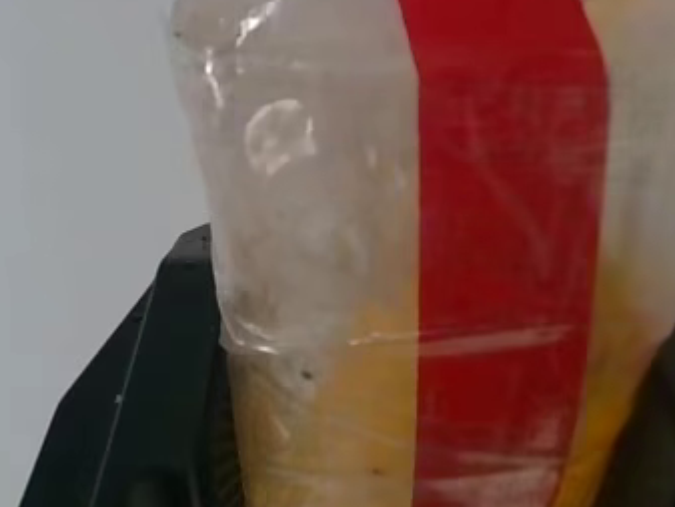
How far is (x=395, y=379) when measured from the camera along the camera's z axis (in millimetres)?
63

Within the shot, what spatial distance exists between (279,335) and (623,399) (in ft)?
0.09

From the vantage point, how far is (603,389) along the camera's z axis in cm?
6.5

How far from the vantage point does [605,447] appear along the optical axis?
2.68 inches

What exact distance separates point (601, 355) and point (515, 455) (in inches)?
0.45

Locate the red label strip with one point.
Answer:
(501, 181)

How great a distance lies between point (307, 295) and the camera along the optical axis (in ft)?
0.20

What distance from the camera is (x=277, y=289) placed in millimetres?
62

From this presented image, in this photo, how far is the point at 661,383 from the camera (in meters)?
0.06

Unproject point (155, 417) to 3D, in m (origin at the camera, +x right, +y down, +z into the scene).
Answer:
(-0.014, 0.013, 0.062)

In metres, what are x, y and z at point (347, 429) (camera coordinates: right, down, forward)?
(0.001, 0.014, 0.067)

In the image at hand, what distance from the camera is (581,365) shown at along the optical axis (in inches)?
2.47

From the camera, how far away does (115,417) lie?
0.06 metres
